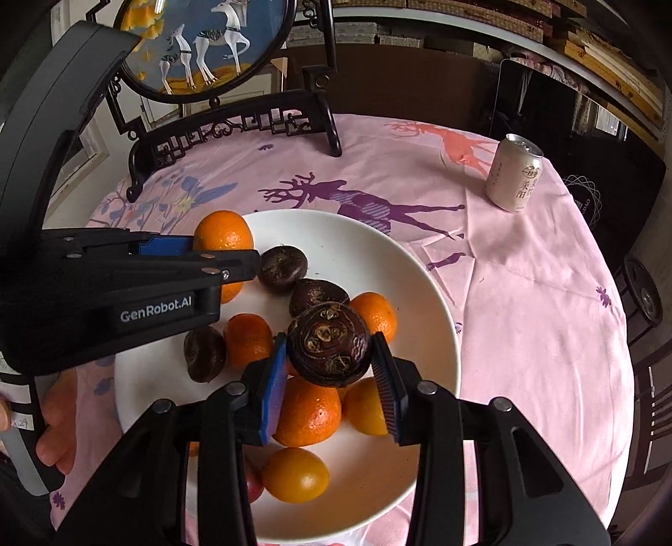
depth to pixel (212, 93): 12.0 in
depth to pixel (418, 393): 2.9 in
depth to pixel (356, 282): 8.2 in
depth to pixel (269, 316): 7.7 in
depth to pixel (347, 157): 13.8 in
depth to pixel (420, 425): 2.5 in
